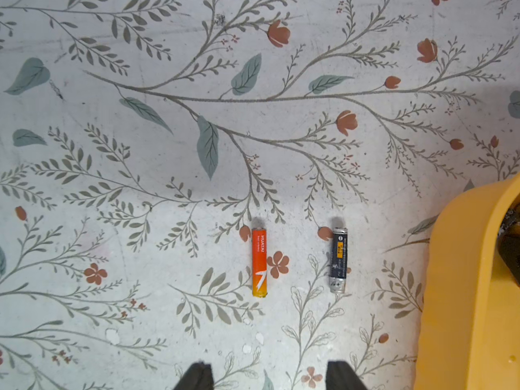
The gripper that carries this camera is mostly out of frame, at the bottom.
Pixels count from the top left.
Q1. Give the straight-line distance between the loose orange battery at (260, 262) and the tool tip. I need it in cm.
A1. 9.2

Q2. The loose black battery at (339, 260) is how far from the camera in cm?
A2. 18.6

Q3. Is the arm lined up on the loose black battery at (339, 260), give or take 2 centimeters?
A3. Nope.

